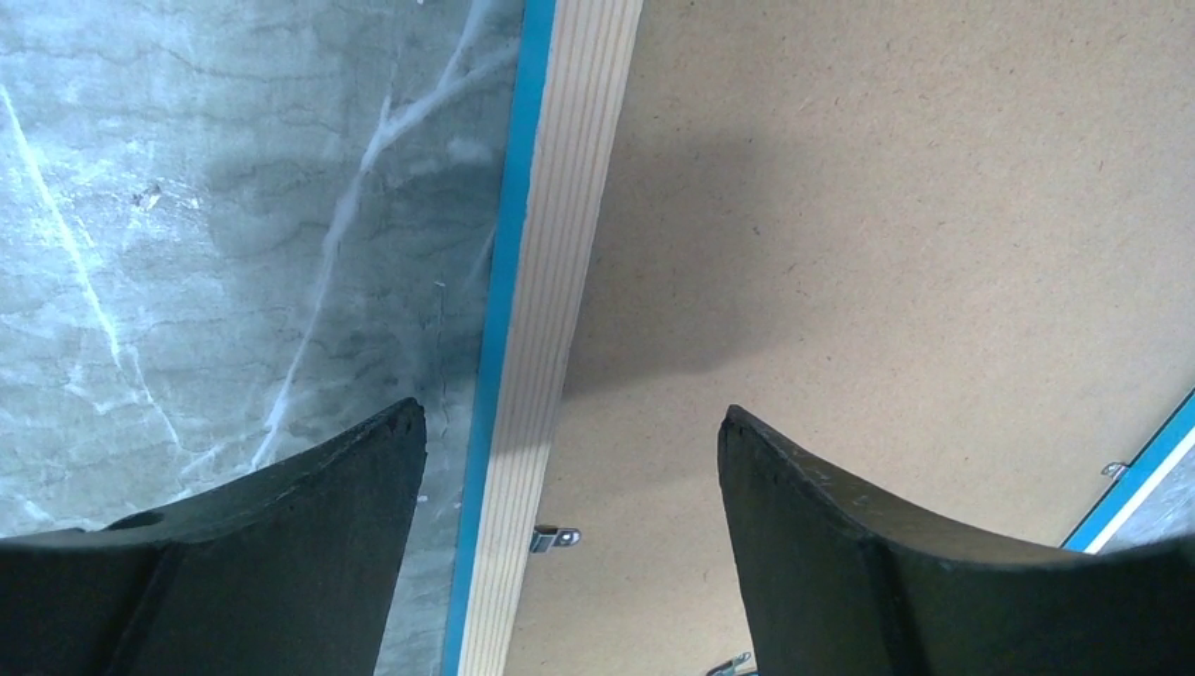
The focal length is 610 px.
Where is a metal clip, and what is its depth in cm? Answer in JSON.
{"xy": [550, 535], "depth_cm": 19.2}
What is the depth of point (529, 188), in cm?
12.9
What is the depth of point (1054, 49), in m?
0.148
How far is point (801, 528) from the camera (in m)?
0.089
